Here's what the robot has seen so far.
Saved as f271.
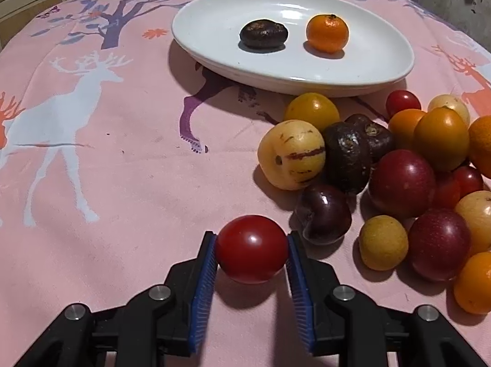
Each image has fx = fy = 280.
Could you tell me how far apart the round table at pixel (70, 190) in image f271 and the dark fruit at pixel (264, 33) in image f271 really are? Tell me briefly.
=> Somewhere around 21.8 centimetres.
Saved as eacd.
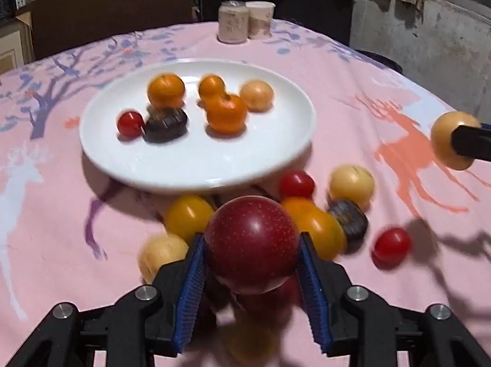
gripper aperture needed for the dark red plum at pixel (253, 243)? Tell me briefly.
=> Something like 3.5 centimetres.
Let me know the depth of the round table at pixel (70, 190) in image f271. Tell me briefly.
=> Around 16.0 centimetres.
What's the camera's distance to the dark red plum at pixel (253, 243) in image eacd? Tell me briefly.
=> Roughly 9.6 centimetres from the viewpoint.
